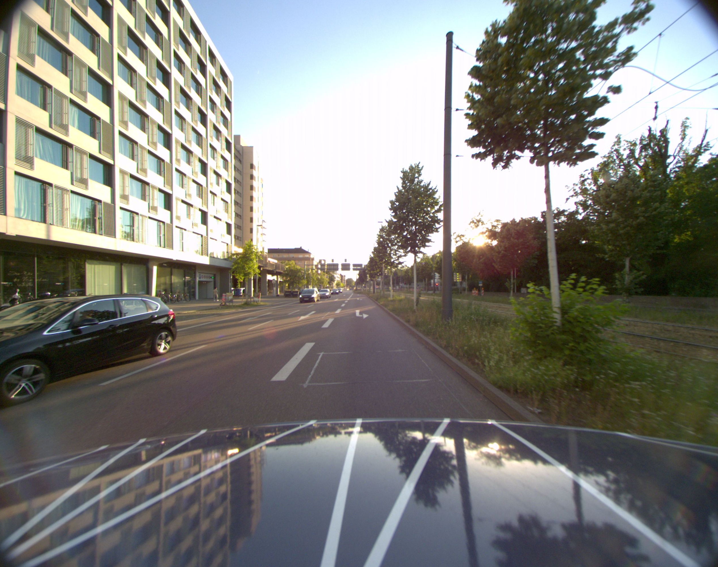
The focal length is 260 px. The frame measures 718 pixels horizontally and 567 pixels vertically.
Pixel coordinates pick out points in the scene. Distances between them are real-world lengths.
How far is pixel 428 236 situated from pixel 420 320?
4.41m

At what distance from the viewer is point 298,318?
1488 centimetres

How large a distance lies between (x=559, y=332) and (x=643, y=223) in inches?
569

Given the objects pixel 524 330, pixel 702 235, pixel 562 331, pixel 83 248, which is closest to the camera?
pixel 562 331

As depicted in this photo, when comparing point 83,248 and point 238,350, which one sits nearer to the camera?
point 238,350

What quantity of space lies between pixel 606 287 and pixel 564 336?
32421mm

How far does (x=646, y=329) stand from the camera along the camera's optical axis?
8.56m

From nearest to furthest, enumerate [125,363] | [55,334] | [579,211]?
[55,334]
[125,363]
[579,211]

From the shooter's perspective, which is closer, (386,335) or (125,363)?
(125,363)

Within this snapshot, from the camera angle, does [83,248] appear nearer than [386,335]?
No

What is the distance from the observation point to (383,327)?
10532mm

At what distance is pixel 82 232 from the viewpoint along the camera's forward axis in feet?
55.3

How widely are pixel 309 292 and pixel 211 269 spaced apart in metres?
15.0

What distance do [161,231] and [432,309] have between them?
25042 millimetres

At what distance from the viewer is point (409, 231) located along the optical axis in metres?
14.0

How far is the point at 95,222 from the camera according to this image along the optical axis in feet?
58.3

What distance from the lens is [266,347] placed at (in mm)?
7569

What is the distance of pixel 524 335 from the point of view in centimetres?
392

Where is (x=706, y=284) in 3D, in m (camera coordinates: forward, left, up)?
(19.20, -25.91, -0.10)

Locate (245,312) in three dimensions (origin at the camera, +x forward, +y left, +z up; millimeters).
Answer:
(19370, 8470, -2226)

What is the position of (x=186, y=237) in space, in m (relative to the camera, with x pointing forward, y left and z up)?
(26.55, 17.52, 4.57)

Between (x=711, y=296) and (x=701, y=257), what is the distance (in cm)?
302

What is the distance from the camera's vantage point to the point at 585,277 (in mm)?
28905
